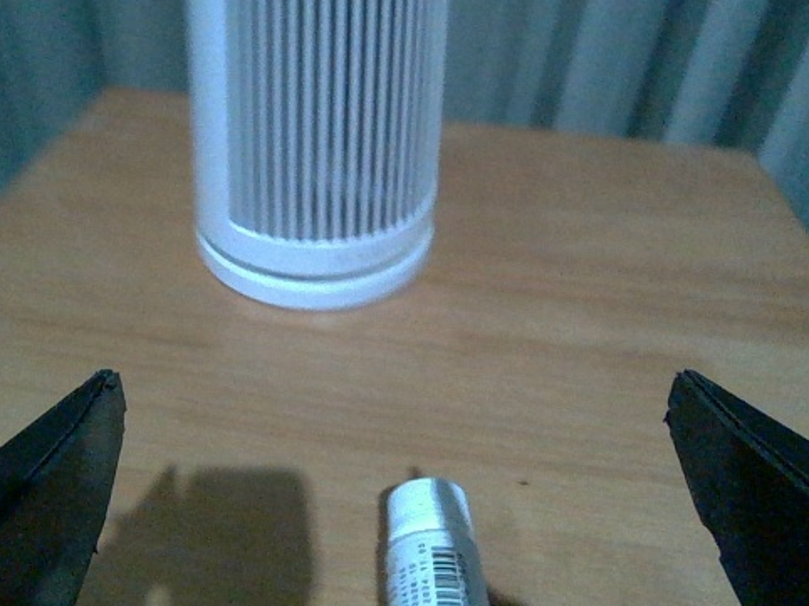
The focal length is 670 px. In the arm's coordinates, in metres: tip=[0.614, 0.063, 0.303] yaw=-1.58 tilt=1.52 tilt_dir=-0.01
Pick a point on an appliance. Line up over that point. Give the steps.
Appliance: pixel (314, 86)
Spot straight below the gripper: below the picture
Error right in the picture: about -0.017 m
Error up in the picture: about 0.179 m
Picture right, in the arm's axes = (cos(yaw), sin(yaw)) = (cos(-1.58), sin(-1.58)) = (-0.009, -1.000)
Picture up, in the arm's axes = (-sin(yaw), cos(yaw)) = (1.000, -0.009)
Move = error right * picture right + error up * picture up = -0.017 * (-0.009, -1.000) + 0.179 * (1.000, -0.009) = (0.179, 0.015) m
Goal = tip + move = (0.614, 0.063) + (0.179, 0.015) = (0.793, 0.078) m
Distance to move = sqrt(0.179^2 + 0.015^2) = 0.180 m
Lined up to begin with (within 0.02 m)? 0.180 >= 0.02, so no
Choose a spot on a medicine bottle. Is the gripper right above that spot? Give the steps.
Medicine bottle: pixel (430, 564)
Spot straight below the gripper: below the picture
Error right in the picture: about 0.022 m
Error up in the picture: about 0.039 m
Picture right, in the arm's axes = (cos(yaw), sin(yaw)) = (cos(-1.58), sin(-1.58)) = (-0.009, -1.000)
Picture up, in the arm's axes = (-sin(yaw), cos(yaw)) = (1.000, -0.009)
Move = error right * picture right + error up * picture up = 0.022 * (-0.009, -1.000) + 0.039 * (1.000, -0.009) = (0.039, -0.022) m
Goal = tip + move = (0.614, 0.063) + (0.039, -0.022) = (0.653, 0.041) m
Distance to move = sqrt(0.039^2 + (-0.022)^2) = 0.045 m
Lined up (within 0.02 m)? 0.045 >= 0.02, so no
